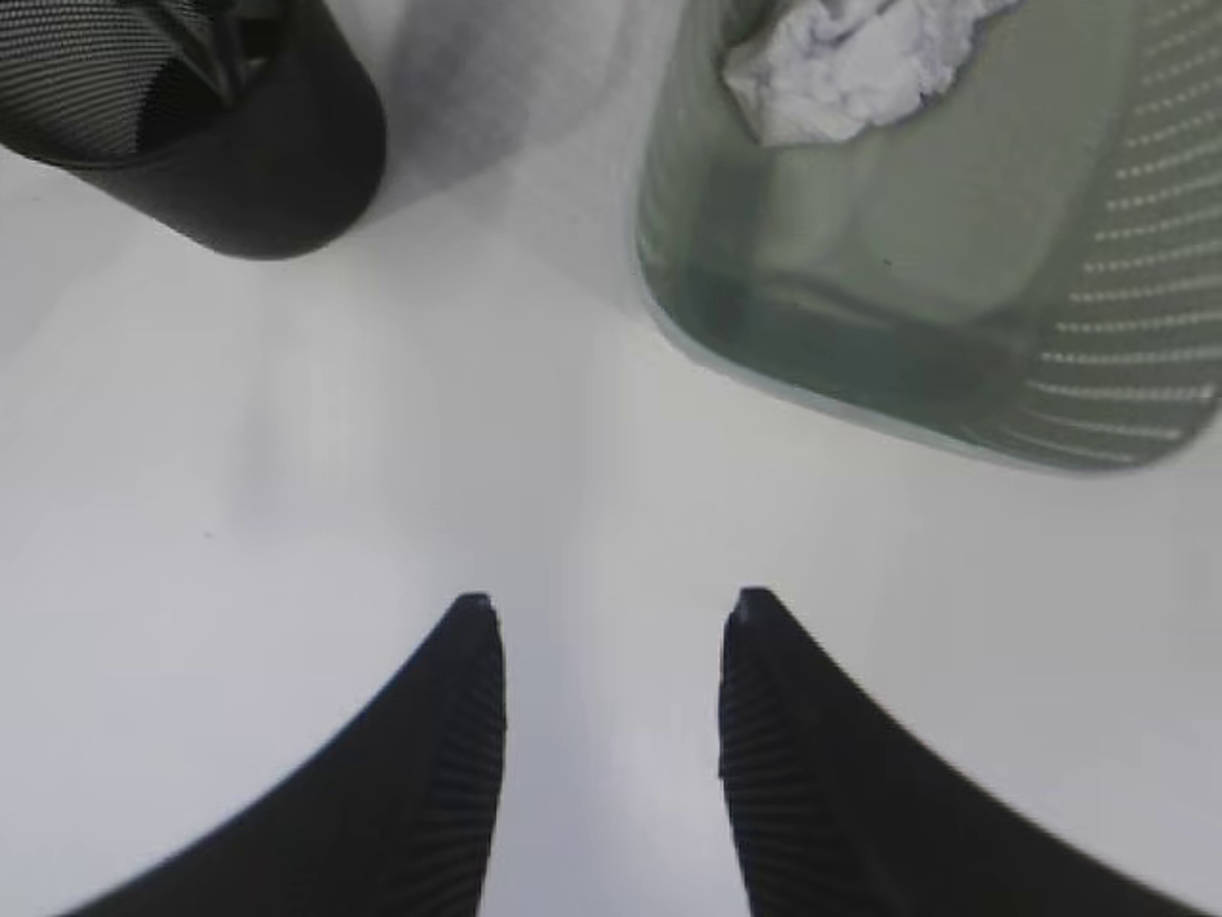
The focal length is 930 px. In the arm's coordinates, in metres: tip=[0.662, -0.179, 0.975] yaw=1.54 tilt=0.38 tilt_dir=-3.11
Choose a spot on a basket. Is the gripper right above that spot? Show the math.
Basket: at (917, 287)
Where the gripper would land: (609, 471)
Error right in the picture ≈ 0.101 m
Error up in the picture ≈ 0.060 m
Picture right, in the arm's axes = (cos(yaw), sin(yaw)) = (cos(1.54), sin(1.54)) = (0.031, 1.000)
Picture up, in the arm's axes = (-sin(yaw), cos(yaw)) = (-1.000, 0.031)
Move = error right × picture right + error up × picture up = 0.101 × (0.031, 1.000) + 0.060 × (-1.000, 0.031) = (-0.057, 0.103) m
Target = tip + move = (0.662, -0.179) + (-0.057, 0.103) = (0.605, -0.076) m
Length of the move = √((-0.057)² + 0.103²) = 0.118 m
Lined up (within 0.02 m)? 0.118 ≥ 0.02, so no
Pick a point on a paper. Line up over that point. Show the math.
Paper: at (860, 58)
Where the gripper would land: (609, 471)
Error right in the picture ≈ 0.075 m
Error up in the picture ≈ 0.125 m
Picture right, in the arm's axes = (cos(yaw), sin(yaw)) = (cos(1.54), sin(1.54)) = (0.031, 1.000)
Picture up, in the arm's axes = (-sin(yaw), cos(yaw)) = (-1.000, 0.031)
Move = error right × picture right + error up × picture up = 0.075 × (0.031, 1.000) + 0.125 × (-1.000, 0.031) = (-0.123, 0.079) m
Target = tip + move = (0.662, -0.179) + (-0.123, 0.079) = (0.539, -0.100) m
Length of the move = √((-0.123)² + 0.079²) = 0.146 m
Already lined up (within 0.02 m)? 0.146 ≥ 0.02, so no
